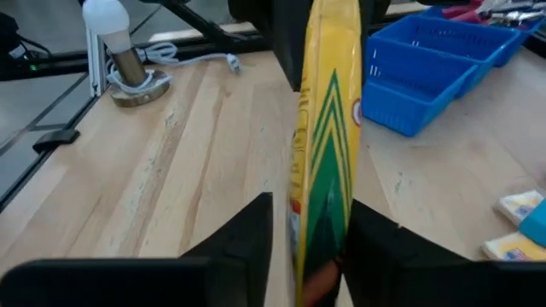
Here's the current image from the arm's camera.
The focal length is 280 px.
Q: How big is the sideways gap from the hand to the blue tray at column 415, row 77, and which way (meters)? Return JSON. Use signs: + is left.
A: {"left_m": -0.181}
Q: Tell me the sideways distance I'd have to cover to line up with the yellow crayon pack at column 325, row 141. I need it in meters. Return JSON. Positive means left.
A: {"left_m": -0.003}
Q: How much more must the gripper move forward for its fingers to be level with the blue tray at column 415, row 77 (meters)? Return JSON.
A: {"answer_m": 0.288}
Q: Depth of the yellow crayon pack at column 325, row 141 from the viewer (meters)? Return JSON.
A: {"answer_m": 0.075}
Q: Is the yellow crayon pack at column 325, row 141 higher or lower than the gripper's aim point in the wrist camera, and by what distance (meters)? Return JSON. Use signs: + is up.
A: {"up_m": 0.033}
